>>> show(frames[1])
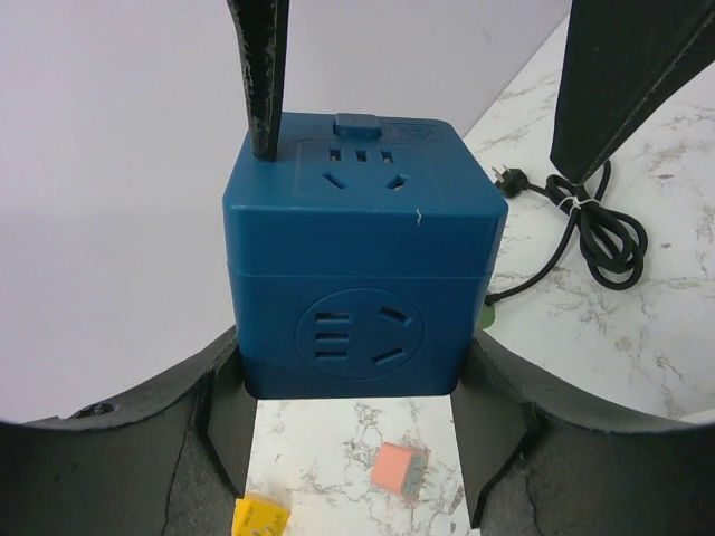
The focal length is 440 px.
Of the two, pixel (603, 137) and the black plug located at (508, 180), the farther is the black plug located at (508, 180).
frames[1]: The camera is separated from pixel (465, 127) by 0.705 meters.
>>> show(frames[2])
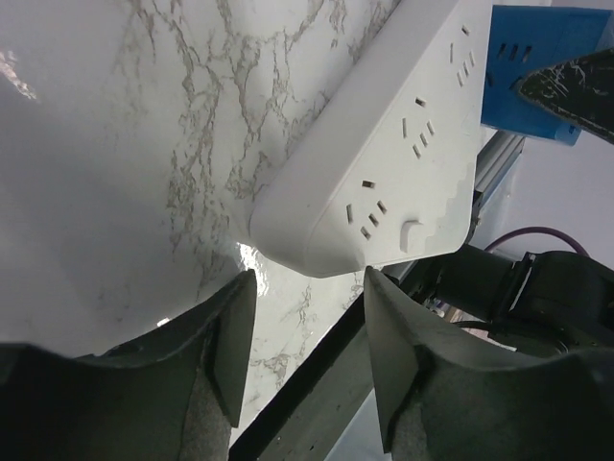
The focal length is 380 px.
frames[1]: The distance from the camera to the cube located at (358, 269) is 0.093 meters.
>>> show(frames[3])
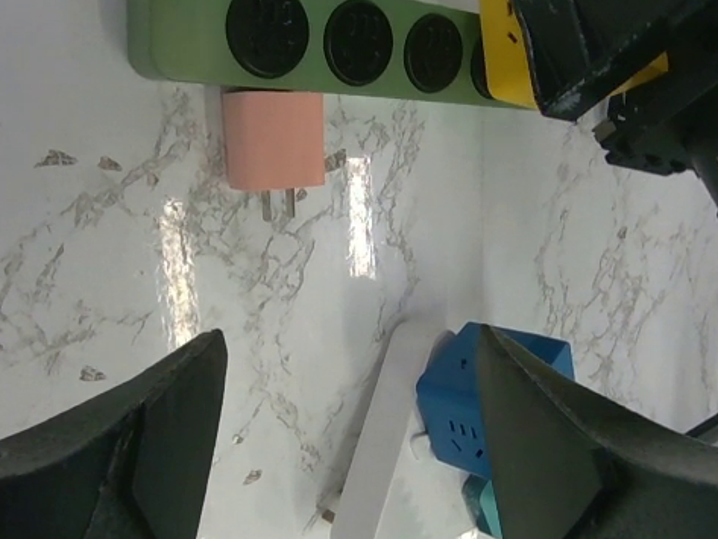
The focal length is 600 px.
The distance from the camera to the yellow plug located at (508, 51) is 0.271 meters.
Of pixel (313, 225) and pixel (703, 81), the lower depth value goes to pixel (703, 81).
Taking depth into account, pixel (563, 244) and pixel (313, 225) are 0.213 meters apart.
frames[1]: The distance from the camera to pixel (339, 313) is 0.100 meters.
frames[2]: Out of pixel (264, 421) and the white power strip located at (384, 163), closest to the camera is the white power strip located at (384, 163).
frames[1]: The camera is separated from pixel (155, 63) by 0.520 meters.
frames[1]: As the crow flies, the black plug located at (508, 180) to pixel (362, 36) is 0.282 meters.
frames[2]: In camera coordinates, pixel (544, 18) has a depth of 0.179 meters.
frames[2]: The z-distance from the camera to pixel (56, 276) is 0.093 meters.
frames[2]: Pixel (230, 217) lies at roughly 0.135 meters from the camera.
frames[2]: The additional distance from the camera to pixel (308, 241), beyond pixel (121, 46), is 0.039 meters.
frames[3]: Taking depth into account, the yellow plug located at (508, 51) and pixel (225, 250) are 0.160 meters apart.
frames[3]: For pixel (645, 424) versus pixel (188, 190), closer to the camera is pixel (645, 424).
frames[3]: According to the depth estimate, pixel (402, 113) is 0.326 meters from the camera.
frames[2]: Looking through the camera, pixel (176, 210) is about 0.115 meters away.
